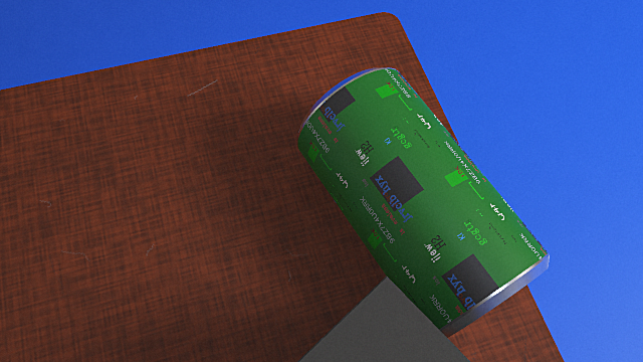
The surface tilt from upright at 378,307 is 90°.
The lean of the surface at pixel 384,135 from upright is 77°.
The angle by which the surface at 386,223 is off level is 55°.
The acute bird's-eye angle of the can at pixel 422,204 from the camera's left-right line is 57°.
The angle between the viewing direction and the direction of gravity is 25°.
